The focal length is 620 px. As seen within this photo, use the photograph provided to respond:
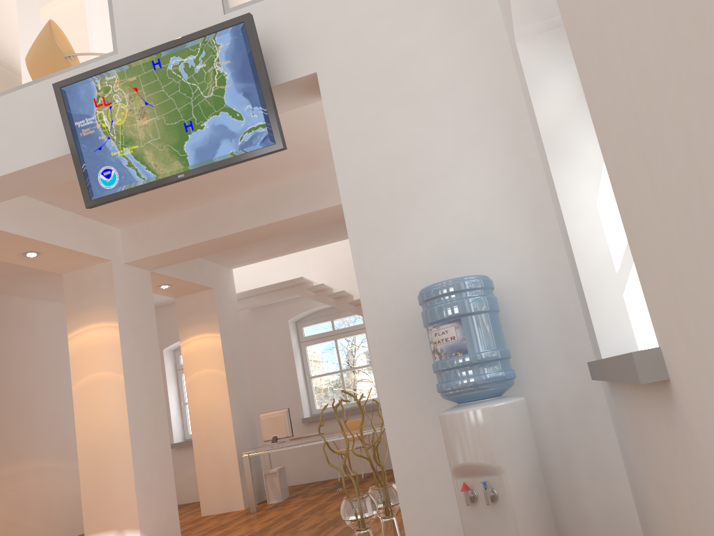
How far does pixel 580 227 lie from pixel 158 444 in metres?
5.32

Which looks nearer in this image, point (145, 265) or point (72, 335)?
point (72, 335)

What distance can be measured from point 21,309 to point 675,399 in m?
9.12

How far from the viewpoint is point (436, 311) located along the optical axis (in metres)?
2.89

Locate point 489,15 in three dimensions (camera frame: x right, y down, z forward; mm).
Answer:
(751, -1436, 3513)

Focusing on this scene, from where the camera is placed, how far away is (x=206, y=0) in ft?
13.3

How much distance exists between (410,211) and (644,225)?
2.11 metres

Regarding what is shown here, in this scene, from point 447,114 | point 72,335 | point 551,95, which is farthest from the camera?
point 72,335

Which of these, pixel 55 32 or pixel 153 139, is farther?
pixel 55 32

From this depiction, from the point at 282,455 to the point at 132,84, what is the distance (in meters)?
7.49

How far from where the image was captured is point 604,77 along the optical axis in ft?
4.61

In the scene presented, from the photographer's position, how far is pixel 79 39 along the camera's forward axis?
14.2ft

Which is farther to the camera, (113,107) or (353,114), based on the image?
(113,107)

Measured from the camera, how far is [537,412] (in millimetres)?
3097

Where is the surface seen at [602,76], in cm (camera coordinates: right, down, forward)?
(57, -44, 142)

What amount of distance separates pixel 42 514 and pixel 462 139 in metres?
7.87

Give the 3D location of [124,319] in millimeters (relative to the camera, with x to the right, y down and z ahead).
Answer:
(-2470, 552, 6568)

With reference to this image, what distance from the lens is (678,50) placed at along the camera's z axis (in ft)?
2.98

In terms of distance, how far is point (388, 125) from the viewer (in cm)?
357

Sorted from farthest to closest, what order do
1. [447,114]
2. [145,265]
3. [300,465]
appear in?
[300,465] > [145,265] > [447,114]

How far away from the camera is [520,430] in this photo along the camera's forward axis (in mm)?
2738

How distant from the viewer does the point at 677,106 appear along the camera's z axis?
3.19 feet

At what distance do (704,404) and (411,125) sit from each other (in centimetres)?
256
